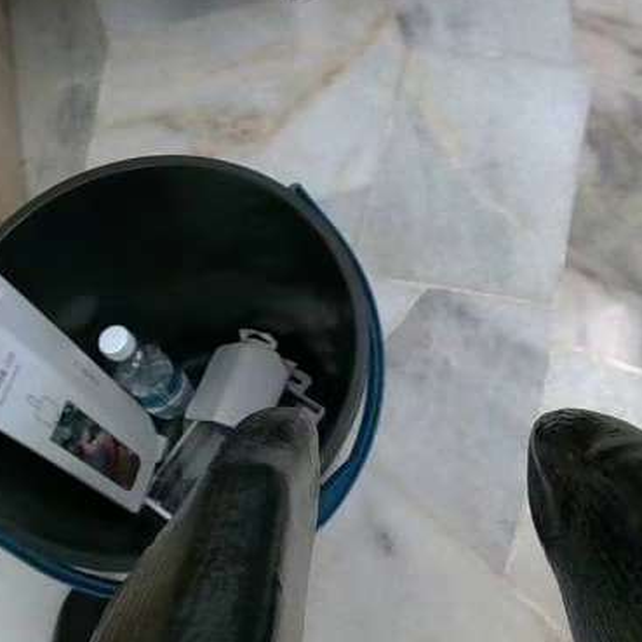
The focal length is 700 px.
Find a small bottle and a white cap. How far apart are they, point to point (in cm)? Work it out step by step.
Small bottle: at (145, 371), depth ≈ 66.5 cm
White cap: at (115, 341), depth ≈ 62.7 cm
Gap across the image ≈ 3.0 cm
Depth gap = 66.5 − 62.7 = 3.8 cm
Distance = √(gap across the image² + depth gap²) = √(3.0² + 3.8²) = 4.8 cm
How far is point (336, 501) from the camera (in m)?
0.549
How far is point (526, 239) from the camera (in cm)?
79.9
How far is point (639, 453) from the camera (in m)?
0.074
